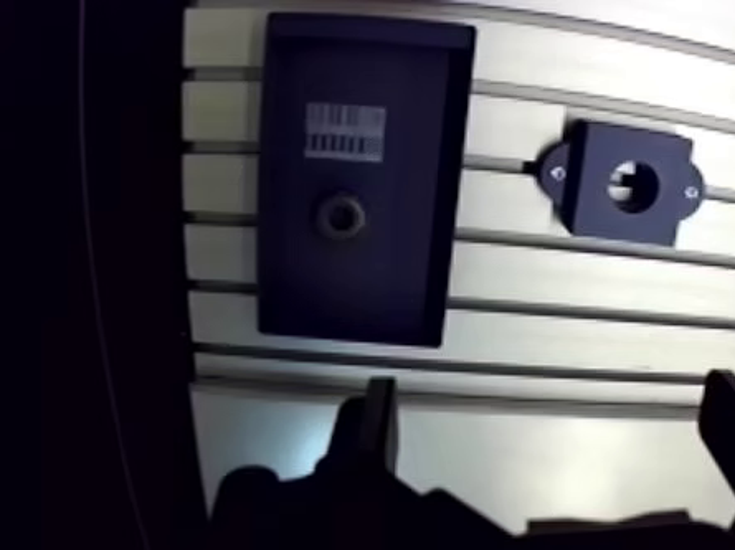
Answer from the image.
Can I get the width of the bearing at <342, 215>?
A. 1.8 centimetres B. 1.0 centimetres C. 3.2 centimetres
C
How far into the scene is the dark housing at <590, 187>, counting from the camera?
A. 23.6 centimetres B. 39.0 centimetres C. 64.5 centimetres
B
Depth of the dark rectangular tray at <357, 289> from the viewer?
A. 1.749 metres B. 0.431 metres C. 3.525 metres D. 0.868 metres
B
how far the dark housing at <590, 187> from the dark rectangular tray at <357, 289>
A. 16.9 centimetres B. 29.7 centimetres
A
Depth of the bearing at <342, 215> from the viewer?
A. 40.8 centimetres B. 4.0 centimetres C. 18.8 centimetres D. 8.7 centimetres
A
